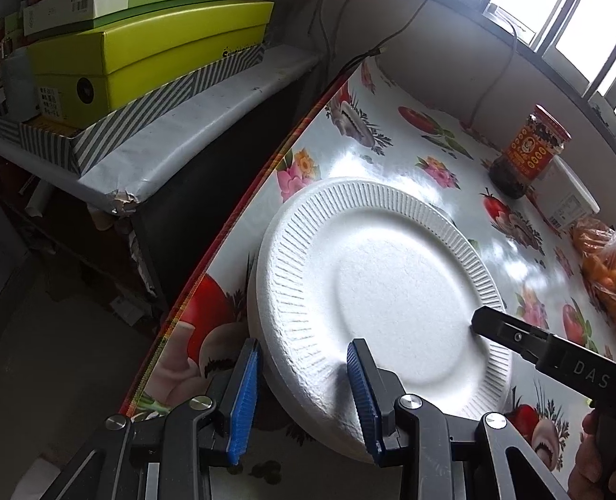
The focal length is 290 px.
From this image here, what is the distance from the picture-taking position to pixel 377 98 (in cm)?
35.3

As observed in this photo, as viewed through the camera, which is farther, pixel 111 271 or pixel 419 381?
pixel 111 271

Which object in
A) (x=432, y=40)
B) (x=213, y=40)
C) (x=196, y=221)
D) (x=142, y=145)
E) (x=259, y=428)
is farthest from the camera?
(x=432, y=40)

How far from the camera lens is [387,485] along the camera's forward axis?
109 millimetres

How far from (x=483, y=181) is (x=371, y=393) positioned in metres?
0.353

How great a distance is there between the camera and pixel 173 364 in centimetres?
11.1

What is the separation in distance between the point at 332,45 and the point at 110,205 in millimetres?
497

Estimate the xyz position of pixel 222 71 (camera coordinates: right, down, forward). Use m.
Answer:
(-0.100, -0.218, 0.291)

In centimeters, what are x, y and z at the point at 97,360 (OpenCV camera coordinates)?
(-58.3, 29.3, 60.0)

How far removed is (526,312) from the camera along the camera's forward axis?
0.209 metres

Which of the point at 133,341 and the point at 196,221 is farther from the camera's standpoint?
the point at 133,341

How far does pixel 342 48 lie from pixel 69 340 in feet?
3.270

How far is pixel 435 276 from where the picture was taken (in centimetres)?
18.0

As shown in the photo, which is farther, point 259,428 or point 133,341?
point 133,341

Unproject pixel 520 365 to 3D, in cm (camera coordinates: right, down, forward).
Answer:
(17.2, 8.8, 17.3)

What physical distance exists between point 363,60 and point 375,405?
15.58 inches

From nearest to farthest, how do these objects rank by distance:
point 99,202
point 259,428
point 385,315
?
point 259,428 → point 385,315 → point 99,202

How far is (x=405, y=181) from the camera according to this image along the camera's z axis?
0.849ft

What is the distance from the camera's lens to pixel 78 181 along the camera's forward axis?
6.61 inches

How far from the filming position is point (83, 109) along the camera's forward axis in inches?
6.76

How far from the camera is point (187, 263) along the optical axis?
0.354 m

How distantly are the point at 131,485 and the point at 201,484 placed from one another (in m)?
0.023

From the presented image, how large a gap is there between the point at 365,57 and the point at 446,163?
0.184 m
